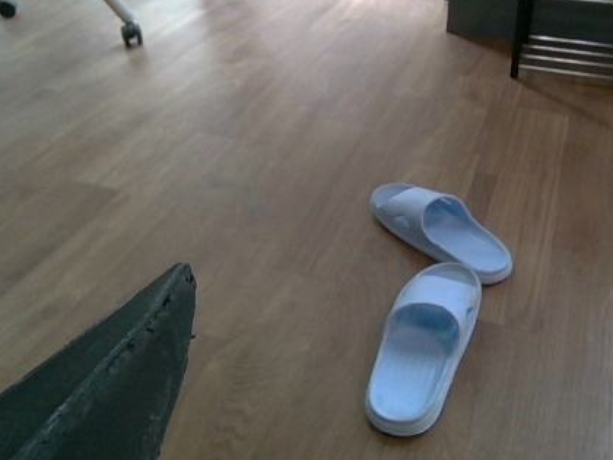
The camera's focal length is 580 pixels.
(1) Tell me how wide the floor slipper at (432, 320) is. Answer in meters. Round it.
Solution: 0.09 m
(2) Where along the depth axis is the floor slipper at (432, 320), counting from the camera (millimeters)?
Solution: 696 mm
